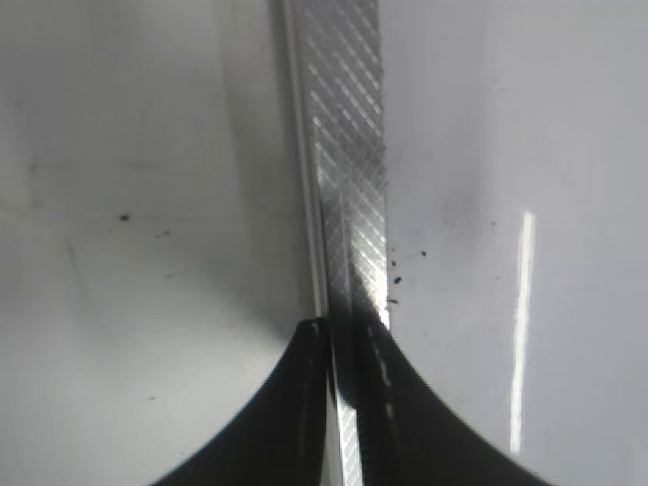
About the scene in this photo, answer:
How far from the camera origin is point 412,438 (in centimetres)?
7.3

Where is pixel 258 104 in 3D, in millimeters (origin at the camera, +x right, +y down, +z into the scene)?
(-13, -25, 103)

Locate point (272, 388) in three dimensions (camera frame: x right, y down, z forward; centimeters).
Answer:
(-0.9, 2.9, 8.9)

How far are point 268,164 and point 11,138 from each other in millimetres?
49

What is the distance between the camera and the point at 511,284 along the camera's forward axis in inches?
5.23

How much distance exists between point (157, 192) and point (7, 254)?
32 millimetres

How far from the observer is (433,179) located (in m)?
0.116

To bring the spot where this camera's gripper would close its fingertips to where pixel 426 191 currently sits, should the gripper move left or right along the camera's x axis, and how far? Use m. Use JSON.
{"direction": "right", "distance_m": 0.021}

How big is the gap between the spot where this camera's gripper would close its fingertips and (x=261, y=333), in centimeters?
2.0

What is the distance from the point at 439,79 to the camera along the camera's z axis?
0.108 m

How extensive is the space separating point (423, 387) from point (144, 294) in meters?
0.063

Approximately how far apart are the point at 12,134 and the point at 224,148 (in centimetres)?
3.9

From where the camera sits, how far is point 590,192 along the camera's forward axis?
5.14 inches

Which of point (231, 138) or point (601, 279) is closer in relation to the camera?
point (231, 138)

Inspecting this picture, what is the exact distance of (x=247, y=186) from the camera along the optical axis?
0.108 meters

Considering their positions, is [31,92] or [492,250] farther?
[492,250]

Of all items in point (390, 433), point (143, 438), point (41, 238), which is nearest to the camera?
point (390, 433)

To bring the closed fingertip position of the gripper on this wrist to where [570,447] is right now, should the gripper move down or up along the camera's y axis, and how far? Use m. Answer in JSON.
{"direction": "down", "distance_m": 0.035}

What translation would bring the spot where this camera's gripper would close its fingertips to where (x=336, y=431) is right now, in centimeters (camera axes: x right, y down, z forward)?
(0.0, 1.7, 0.7)

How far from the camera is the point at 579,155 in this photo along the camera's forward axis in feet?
0.413

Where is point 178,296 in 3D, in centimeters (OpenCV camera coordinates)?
(-3.3, 1.6, 11.3)

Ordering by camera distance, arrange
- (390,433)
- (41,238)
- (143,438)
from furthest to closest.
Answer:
(143,438) > (41,238) > (390,433)

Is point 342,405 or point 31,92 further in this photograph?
point 342,405

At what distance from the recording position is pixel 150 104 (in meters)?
0.099

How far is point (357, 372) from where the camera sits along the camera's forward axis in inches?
4.35

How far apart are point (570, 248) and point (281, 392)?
0.089 meters

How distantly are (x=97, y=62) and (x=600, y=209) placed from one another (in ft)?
0.410
